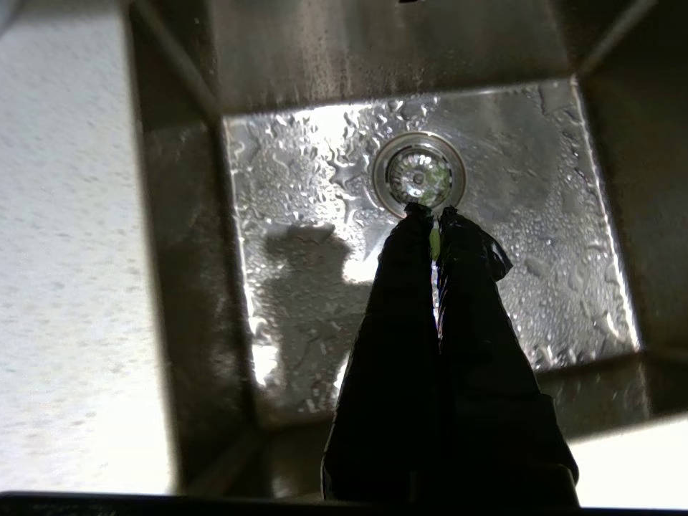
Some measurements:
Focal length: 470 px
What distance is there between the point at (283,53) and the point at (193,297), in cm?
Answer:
25.7 cm
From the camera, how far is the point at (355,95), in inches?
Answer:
22.3 in
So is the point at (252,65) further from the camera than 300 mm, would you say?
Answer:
Yes
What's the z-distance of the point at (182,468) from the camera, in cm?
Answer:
32.4 cm
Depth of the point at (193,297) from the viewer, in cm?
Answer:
40.6 cm
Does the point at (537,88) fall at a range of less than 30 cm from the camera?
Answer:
No
